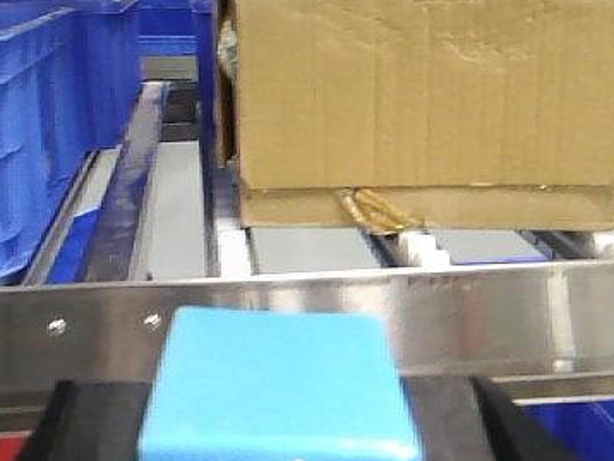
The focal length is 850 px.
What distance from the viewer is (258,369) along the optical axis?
0.099m

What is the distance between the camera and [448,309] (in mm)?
555

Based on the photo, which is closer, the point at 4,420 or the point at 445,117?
the point at 4,420

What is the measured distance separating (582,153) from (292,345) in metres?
0.600

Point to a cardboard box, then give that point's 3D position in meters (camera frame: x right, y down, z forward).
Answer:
(433, 91), at (0.095, -0.105, 0.643)

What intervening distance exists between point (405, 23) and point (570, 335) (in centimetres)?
24.9

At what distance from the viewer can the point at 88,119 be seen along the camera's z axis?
3.141 feet

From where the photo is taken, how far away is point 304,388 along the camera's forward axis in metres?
0.096

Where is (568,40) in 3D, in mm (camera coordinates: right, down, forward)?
(192, -140, 632)

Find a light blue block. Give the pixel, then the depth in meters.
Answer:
(273, 395), 0.094 meters

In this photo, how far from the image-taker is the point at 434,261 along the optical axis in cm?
59.2

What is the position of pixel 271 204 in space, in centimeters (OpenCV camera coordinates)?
(-2.7, -2.0, 67.3)

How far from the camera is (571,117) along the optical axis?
25.67 inches

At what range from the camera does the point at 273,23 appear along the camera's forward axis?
2.064ft

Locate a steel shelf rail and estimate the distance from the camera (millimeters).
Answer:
[613, 324], 571 millimeters

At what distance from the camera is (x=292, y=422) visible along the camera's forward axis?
90 mm

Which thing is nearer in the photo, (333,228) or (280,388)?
(280,388)

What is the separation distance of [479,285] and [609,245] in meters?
0.149

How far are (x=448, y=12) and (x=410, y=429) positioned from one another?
0.568 metres
